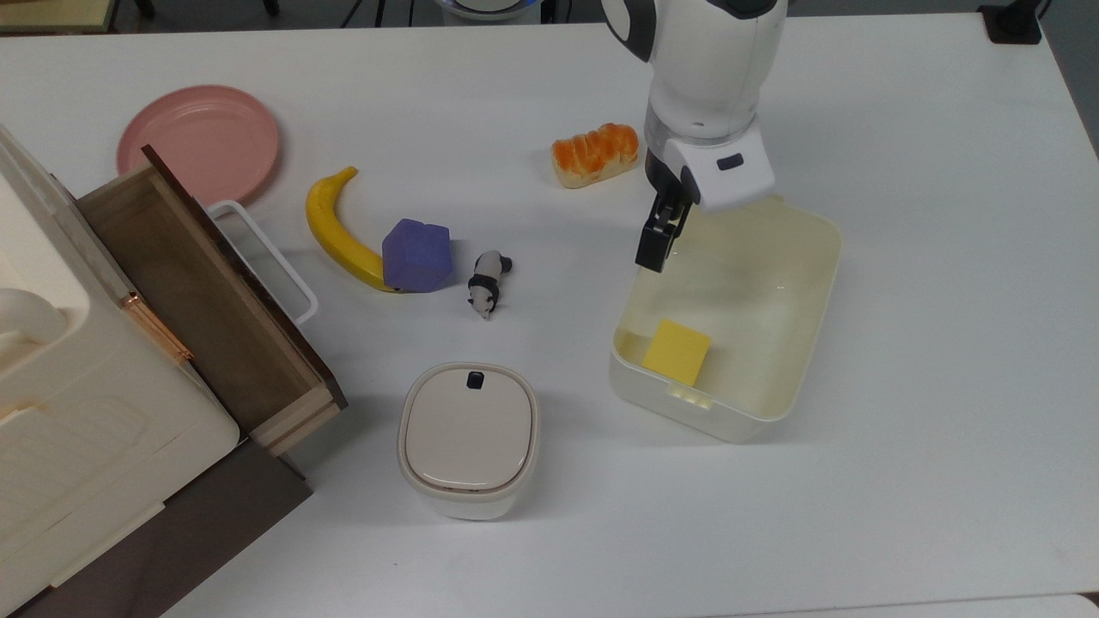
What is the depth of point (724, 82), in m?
0.547
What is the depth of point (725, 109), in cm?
58.1
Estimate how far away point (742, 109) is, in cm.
59.2
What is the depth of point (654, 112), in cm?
61.8
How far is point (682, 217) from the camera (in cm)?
73.7
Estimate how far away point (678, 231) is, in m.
0.743
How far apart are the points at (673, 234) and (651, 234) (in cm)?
4.5
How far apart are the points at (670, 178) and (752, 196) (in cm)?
8.6
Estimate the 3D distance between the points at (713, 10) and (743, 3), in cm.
2.0
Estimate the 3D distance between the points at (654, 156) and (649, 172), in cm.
2.9
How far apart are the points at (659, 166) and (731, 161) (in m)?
0.078
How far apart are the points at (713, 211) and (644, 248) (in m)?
0.121
